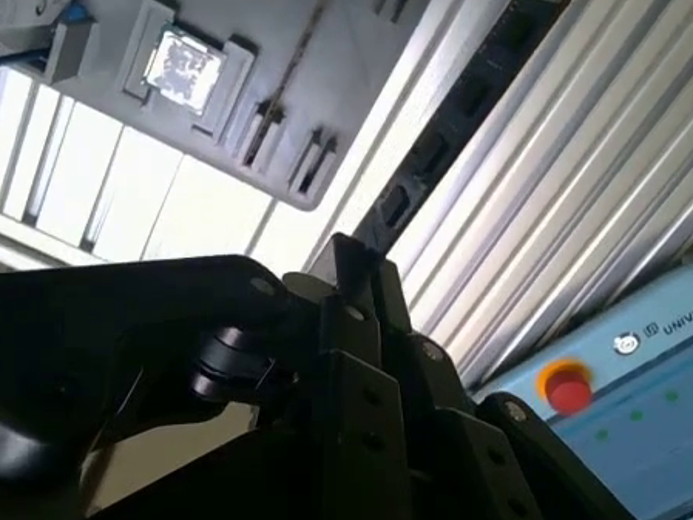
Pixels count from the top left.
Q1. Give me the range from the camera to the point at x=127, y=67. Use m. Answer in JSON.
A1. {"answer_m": 0.343}

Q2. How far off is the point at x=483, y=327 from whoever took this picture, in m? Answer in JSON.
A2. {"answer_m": 0.439}

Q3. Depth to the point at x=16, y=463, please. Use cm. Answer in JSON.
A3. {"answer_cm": 6.3}

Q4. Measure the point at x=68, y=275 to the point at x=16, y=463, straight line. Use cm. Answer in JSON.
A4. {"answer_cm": 3.3}

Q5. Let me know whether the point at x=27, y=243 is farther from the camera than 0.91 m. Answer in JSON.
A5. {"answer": false}

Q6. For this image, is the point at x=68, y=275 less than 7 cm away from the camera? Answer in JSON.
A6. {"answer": false}

